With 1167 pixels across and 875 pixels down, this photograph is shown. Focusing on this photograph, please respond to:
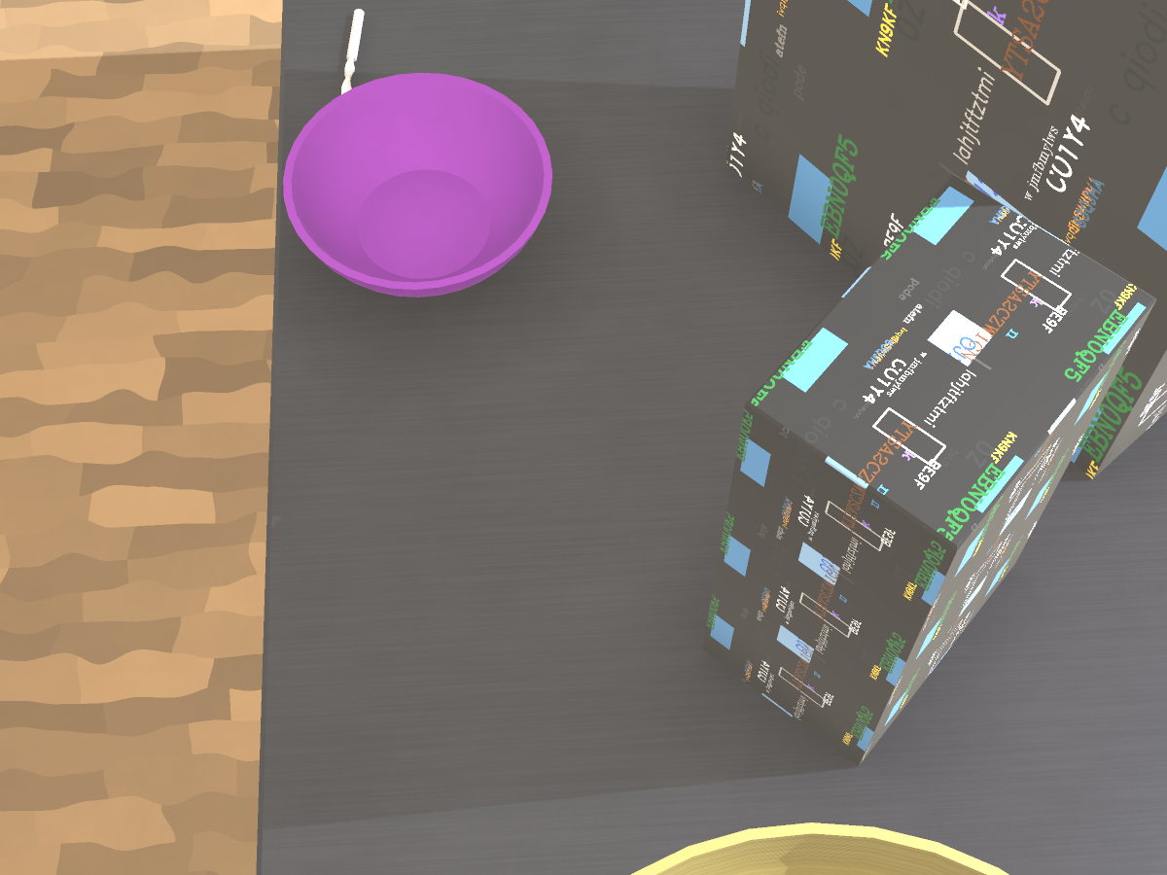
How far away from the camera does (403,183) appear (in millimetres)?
656

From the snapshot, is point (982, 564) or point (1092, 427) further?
point (1092, 427)

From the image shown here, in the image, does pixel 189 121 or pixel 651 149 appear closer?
pixel 651 149

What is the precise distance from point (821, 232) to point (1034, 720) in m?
0.20

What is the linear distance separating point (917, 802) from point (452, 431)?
0.661 ft

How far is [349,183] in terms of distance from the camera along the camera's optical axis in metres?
0.65

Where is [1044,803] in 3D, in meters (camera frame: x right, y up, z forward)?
(0.145, -0.115, 0.547)

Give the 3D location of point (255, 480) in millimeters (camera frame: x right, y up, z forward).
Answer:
(-272, -36, 1439)

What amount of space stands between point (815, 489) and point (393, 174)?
28.2 centimetres

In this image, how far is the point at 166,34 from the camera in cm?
166.9

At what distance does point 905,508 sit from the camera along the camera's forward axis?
0.41m

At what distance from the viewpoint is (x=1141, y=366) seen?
21.28 inches

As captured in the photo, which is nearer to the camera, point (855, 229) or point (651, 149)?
point (855, 229)

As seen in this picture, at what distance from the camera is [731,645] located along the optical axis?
549 mm

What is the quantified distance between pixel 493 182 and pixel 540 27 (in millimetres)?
85

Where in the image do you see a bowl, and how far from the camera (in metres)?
(417,184), 0.656 metres

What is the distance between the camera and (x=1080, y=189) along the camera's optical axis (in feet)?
1.68

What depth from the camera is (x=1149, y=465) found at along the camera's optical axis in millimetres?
605
